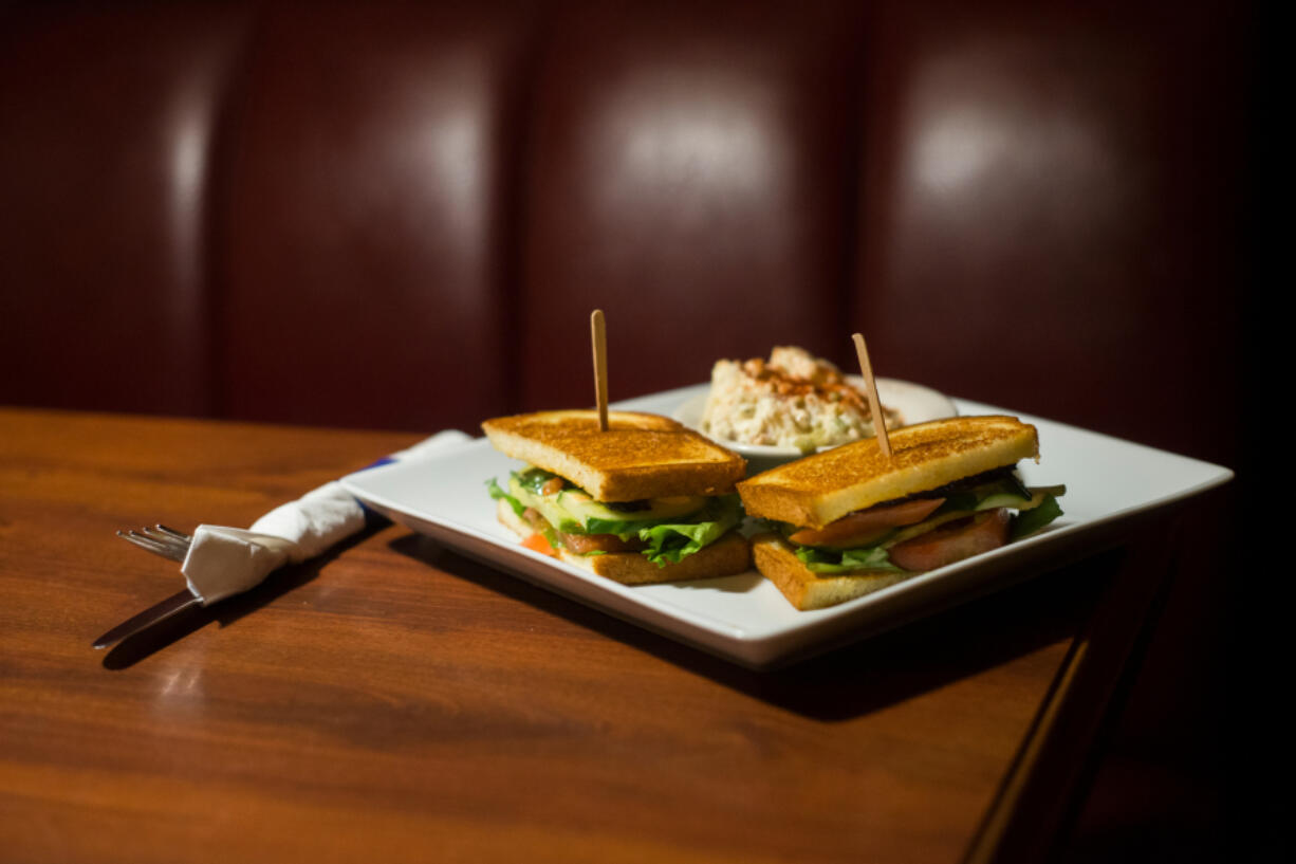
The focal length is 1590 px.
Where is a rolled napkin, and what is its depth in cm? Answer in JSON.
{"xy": [284, 533], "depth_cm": 61.6}
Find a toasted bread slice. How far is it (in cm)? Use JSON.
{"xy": [883, 475], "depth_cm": 57.6}
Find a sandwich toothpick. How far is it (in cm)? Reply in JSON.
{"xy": [872, 396], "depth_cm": 61.3}
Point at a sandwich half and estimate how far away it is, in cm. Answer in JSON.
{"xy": [895, 508], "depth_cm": 57.9}
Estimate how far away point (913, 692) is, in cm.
51.6
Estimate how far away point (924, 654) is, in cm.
54.1
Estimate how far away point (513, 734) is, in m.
0.49
